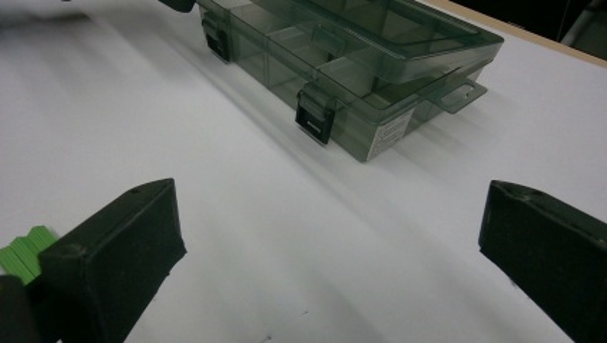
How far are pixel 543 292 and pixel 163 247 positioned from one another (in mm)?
94

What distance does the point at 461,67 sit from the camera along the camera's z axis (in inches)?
7.60

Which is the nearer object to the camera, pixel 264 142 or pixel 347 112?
pixel 347 112

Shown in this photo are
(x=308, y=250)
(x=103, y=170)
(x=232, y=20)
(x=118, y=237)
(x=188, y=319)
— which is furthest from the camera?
(x=232, y=20)

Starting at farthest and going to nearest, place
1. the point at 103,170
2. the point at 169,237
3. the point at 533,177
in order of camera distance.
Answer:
1. the point at 533,177
2. the point at 103,170
3. the point at 169,237

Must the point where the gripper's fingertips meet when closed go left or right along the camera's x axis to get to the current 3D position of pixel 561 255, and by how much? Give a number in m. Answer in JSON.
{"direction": "right", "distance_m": 0.048}

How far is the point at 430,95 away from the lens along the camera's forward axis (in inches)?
7.05

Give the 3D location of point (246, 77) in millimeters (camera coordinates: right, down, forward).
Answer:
(-43, -72, 239)

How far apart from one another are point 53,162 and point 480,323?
0.748ft

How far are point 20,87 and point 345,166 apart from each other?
226mm

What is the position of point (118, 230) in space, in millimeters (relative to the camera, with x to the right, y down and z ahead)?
(-37, 12, 62)

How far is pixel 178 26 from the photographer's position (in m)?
0.29

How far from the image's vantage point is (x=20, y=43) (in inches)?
9.72

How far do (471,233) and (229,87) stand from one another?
18.3 cm

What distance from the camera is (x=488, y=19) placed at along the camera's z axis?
0.42 m

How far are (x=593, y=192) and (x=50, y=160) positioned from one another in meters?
0.32

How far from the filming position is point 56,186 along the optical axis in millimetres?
160

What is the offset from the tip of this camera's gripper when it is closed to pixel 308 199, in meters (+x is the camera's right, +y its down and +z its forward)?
(-0.006, 0.009, 0.055)

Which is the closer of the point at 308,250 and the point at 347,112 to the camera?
the point at 308,250

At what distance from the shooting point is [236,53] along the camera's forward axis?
23.8 cm

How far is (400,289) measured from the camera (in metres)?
0.14

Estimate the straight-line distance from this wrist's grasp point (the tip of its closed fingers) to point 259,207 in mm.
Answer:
59

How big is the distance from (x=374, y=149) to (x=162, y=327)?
136mm

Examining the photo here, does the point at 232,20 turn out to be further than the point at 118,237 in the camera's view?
Yes

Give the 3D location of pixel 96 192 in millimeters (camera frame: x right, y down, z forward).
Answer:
(-107, 11, 160)

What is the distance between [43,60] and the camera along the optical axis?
23.5 centimetres

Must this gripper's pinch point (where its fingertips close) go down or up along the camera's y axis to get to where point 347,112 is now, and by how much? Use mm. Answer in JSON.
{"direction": "up", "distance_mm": 39}
